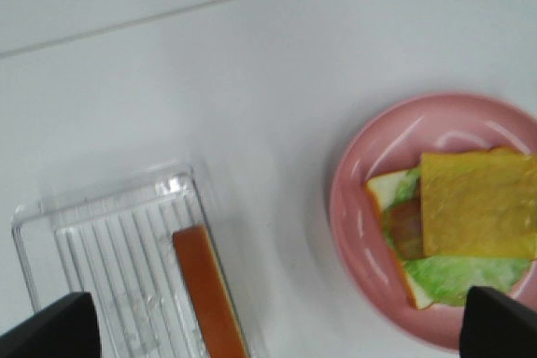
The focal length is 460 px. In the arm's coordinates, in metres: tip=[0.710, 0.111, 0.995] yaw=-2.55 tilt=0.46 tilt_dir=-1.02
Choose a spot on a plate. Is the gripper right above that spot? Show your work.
Plate: at (438, 122)
Going straight down, the gripper lands at: (265, 271)
Offset right in the picture ~ 0.143 m
Offset up in the picture ~ 0.127 m
Picture right, in the arm's axes = (cos(yaw), sin(yaw)) = (cos(-2.55), sin(-2.55)) = (-0.830, -0.558)
Picture up, in the arm's axes = (-sin(yaw), cos(yaw)) = (0.558, -0.830)
Move = offset right * picture right + offset up * picture up = 0.143 * (-0.830, -0.558) + 0.127 * (0.558, -0.830) = (-0.048, -0.185) m
New position = tip + move = (0.710, 0.111) + (-0.048, -0.185) = (0.662, -0.074) m
Distance to move = sqrt((-0.048)**2 + (-0.185)**2) = 0.191 m
Lined up (within 0.02 m)? 0.191 >= 0.02, so no
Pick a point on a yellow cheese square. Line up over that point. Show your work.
Yellow cheese square: at (480, 197)
Going straight down, the gripper lands at: (265, 271)
Offset right in the picture ~ 0.162 m
Offset up in the picture ~ 0.061 m
Picture right, in the arm's axes = (cos(yaw), sin(yaw)) = (cos(-2.55), sin(-2.55)) = (-0.830, -0.558)
Picture up, in the arm's axes = (-sin(yaw), cos(yaw)) = (0.558, -0.830)
Move = offset right * picture right + offset up * picture up = 0.162 * (-0.830, -0.558) + 0.061 * (0.558, -0.830) = (-0.100, -0.141) m
New position = tip + move = (0.710, 0.111) + (-0.100, -0.141) = (0.610, -0.030) m
Distance to move = sqrt((-0.100)**2 + (-0.141)**2) = 0.173 m
Lined up before moving (within 0.02 m)? 0.173 >= 0.02, so no
